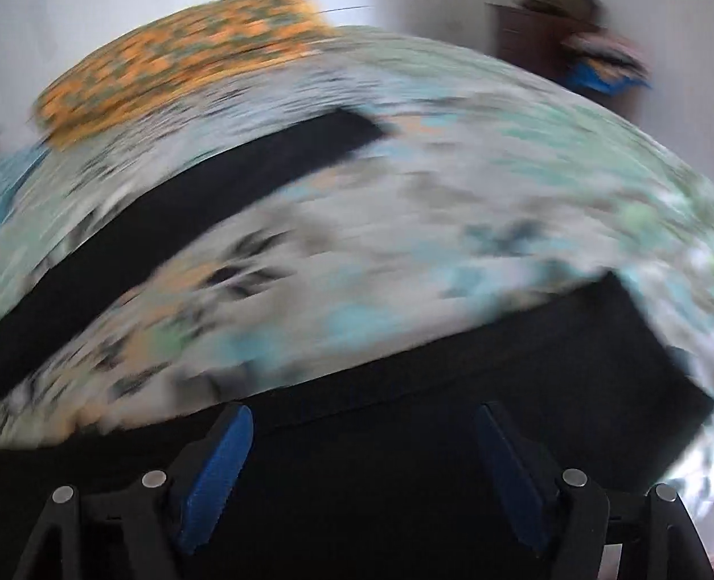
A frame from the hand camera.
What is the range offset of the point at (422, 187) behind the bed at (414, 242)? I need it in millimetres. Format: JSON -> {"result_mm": 26}
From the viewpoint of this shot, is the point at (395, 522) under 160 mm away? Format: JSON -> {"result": true}
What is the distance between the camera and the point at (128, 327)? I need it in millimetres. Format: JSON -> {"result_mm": 147}
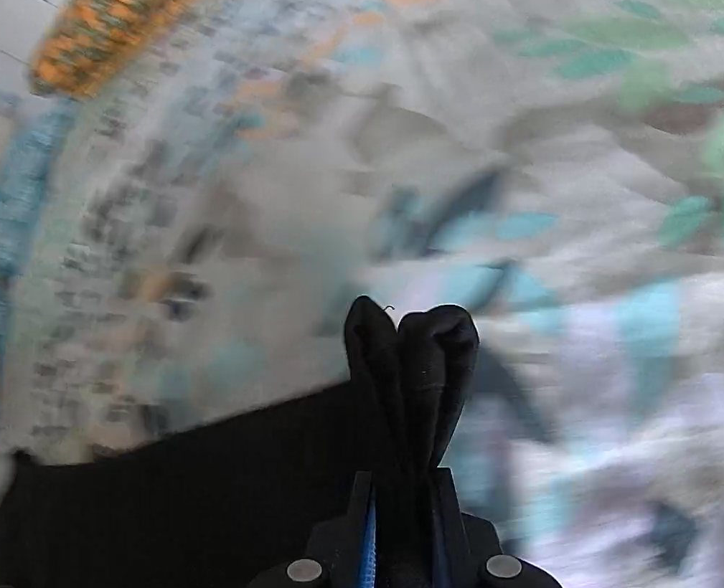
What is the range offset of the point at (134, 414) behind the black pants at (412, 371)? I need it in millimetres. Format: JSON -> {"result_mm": 200}
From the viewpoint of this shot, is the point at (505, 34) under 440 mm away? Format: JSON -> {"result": true}
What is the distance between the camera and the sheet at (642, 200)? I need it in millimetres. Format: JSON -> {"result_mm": 148}
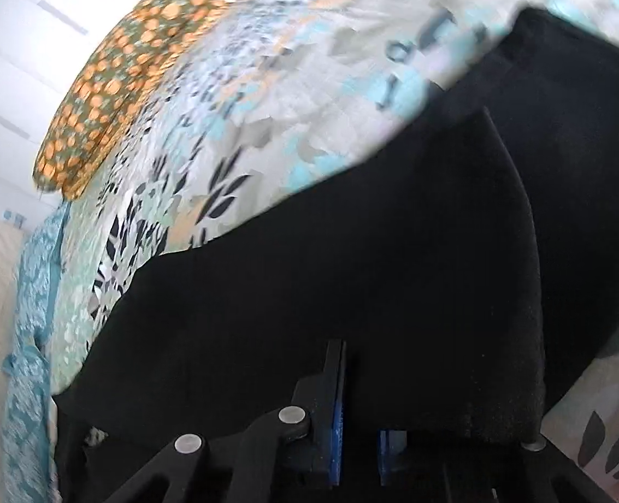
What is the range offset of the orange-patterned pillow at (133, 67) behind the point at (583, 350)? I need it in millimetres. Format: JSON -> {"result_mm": 720}
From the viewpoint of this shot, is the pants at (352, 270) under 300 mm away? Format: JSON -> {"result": true}
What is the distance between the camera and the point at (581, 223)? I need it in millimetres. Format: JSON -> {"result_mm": 89}
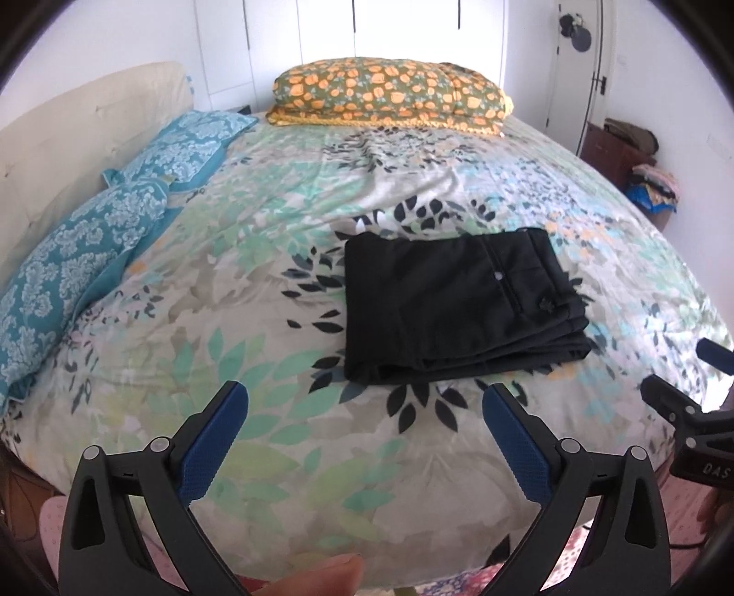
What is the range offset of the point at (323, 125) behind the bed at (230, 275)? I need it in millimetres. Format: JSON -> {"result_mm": 522}
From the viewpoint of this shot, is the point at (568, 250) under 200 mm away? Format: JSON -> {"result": false}
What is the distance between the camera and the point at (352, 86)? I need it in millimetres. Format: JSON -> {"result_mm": 770}
